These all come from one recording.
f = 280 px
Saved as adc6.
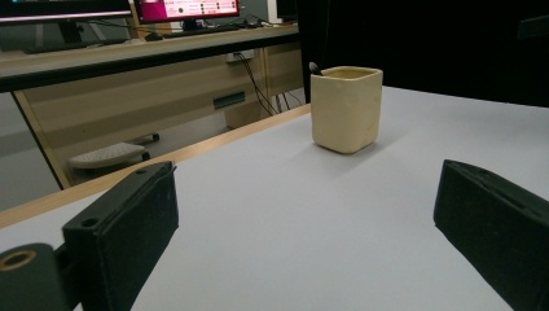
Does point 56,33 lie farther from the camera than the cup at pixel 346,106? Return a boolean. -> True
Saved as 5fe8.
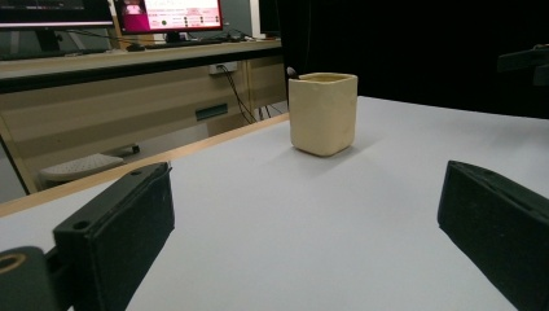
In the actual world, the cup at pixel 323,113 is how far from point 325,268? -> ~21.7 centimetres.
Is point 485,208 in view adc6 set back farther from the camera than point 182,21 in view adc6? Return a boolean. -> False
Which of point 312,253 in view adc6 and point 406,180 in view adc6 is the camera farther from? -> Point 406,180 in view adc6.
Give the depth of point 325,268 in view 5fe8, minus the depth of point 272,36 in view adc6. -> -119.2 centimetres.
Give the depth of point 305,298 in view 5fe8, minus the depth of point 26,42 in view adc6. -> -134.0 centimetres.
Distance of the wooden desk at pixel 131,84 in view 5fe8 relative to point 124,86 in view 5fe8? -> ~2.9 centimetres.
